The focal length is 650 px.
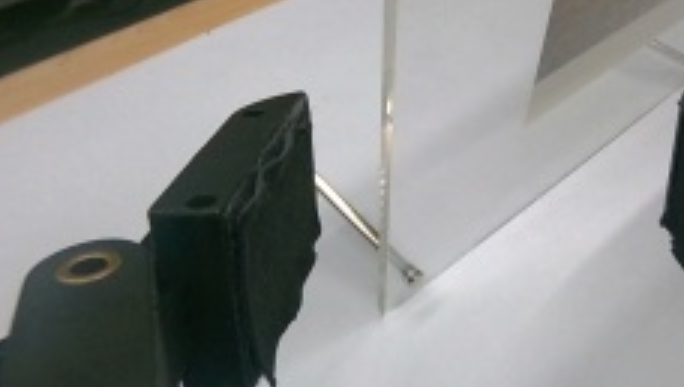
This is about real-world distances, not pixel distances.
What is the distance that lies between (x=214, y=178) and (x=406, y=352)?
18.2 centimetres

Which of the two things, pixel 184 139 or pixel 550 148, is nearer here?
pixel 550 148

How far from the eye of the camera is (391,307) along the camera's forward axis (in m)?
0.262

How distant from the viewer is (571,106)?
26.8 centimetres

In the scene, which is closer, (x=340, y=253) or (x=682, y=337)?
(x=682, y=337)

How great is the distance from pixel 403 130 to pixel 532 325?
10.2cm

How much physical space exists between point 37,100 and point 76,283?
0.424 metres

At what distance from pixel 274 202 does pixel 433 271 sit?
0.629 ft

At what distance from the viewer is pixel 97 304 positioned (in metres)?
0.071

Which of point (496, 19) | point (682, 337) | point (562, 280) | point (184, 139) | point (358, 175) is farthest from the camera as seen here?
point (184, 139)

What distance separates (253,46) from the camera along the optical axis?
0.451 metres

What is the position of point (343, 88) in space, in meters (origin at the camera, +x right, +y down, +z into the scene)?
(0.002, -0.063, 0.397)

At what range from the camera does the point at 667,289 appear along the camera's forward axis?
0.814 ft

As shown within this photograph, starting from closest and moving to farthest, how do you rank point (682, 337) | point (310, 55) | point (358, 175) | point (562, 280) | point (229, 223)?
point (229, 223)
point (682, 337)
point (562, 280)
point (358, 175)
point (310, 55)

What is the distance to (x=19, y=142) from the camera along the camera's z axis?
39.8 cm

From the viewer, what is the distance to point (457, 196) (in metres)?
0.245

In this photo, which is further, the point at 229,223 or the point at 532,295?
the point at 532,295

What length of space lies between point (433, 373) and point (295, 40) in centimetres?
27.9

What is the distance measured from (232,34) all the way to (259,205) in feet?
1.339

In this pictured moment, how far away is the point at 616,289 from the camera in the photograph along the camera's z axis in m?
0.253

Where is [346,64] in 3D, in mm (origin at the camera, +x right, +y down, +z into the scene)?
(4, -82, 417)

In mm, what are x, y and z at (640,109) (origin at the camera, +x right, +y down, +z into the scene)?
(159, -45, 327)

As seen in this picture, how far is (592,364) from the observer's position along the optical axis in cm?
23.0
